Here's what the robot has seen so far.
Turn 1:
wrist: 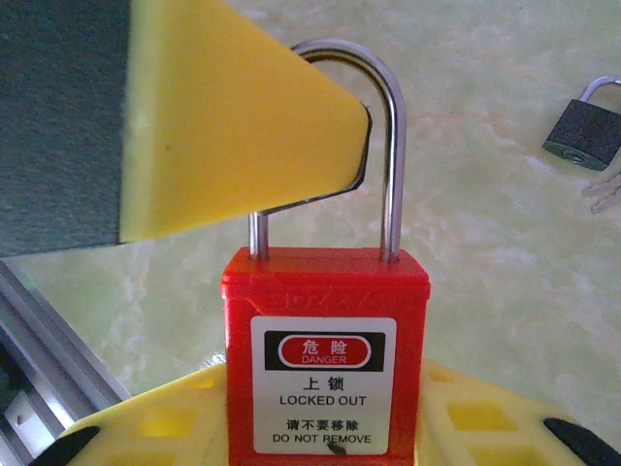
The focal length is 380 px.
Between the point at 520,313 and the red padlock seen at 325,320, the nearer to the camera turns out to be the red padlock seen at 325,320.
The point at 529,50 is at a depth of nine inches.
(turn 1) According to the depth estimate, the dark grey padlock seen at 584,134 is eight inches from the camera.
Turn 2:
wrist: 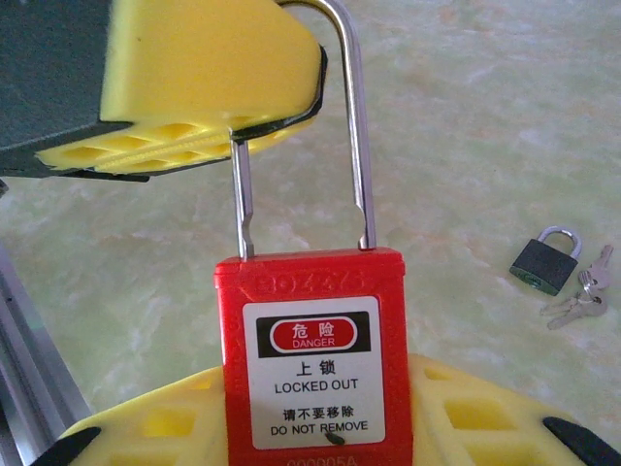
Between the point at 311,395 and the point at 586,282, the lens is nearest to the point at 311,395.
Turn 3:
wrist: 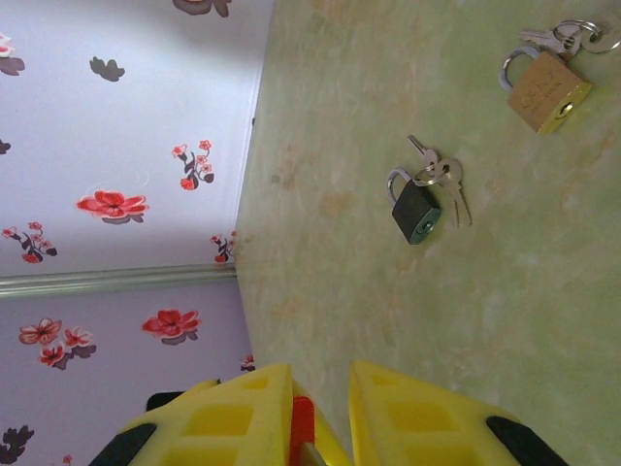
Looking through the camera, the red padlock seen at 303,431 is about three inches away.
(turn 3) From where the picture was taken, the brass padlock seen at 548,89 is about six inches away.
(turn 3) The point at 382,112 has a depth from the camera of eleven inches.
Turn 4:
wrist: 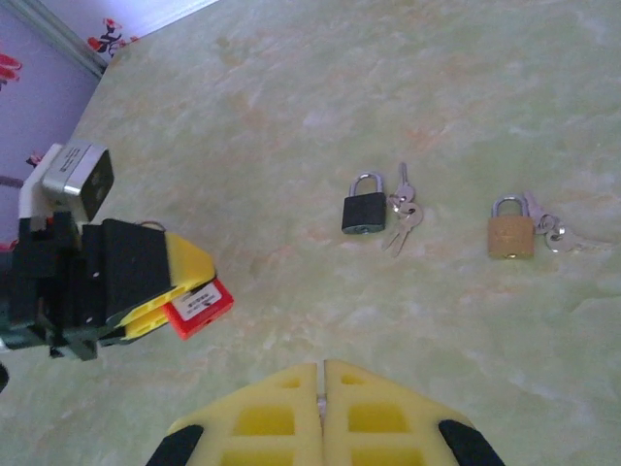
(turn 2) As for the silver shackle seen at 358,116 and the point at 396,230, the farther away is the point at 396,230.
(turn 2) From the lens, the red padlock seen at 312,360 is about three inches away.
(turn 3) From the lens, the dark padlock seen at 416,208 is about nine inches away.
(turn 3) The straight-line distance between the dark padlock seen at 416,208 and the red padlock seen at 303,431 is seven inches.
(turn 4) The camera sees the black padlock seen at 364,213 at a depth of eleven inches.
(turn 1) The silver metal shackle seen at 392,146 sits three inches from the camera.
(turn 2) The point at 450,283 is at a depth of ten inches.
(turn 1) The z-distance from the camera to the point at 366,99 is ten inches.
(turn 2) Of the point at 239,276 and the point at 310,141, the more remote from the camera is the point at 310,141.
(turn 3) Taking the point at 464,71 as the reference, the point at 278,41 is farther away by twelve inches.
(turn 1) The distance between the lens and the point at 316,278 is three inches.
